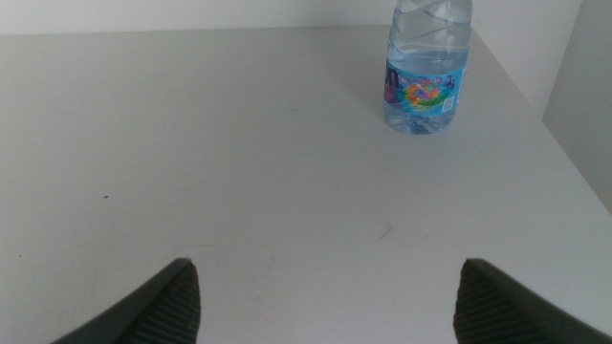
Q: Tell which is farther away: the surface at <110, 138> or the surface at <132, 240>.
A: the surface at <110, 138>
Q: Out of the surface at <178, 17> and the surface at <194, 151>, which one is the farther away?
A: the surface at <178, 17>
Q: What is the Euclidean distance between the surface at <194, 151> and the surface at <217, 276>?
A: 14.2 centimetres
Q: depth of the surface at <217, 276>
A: 28.2 centimetres
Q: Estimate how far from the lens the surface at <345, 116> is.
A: 42.4 centimetres
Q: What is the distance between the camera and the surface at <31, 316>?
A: 26.2 centimetres
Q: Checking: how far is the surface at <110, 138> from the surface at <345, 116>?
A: 22.3 centimetres
